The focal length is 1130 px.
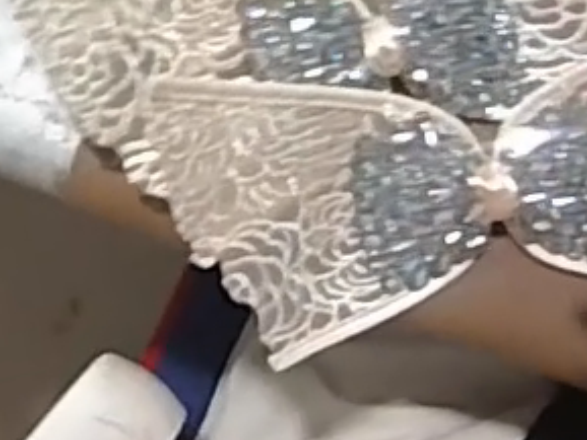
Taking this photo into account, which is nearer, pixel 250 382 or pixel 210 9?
pixel 210 9

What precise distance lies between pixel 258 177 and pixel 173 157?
0.03 meters

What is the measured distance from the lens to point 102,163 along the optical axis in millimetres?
370

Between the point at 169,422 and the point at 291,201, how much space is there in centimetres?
13.4

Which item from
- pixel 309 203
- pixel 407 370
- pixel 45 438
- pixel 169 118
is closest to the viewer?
pixel 169 118

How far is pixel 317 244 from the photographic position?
0.37 meters

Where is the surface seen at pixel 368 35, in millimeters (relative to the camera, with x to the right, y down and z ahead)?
(24, -58, 355)

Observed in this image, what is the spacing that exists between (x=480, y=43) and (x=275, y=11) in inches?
2.60

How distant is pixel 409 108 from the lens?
0.36 meters

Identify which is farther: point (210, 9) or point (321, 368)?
point (321, 368)

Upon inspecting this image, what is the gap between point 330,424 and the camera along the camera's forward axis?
515 millimetres

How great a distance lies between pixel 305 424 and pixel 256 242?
0.587ft

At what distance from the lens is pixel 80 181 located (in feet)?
1.22

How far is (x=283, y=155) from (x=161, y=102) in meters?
0.05

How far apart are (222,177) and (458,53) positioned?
0.08 meters

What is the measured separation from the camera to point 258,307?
1.206ft

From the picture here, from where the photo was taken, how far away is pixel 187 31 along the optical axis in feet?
1.17

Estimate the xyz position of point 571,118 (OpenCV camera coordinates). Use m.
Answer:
(0.088, -0.032, 0.355)

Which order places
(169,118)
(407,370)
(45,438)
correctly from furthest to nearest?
(407,370) > (45,438) > (169,118)

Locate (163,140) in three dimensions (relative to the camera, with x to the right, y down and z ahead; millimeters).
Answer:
(-38, -23, 333)

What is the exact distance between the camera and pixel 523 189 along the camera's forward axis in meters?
0.35

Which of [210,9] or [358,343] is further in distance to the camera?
[358,343]

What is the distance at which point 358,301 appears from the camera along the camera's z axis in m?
0.38
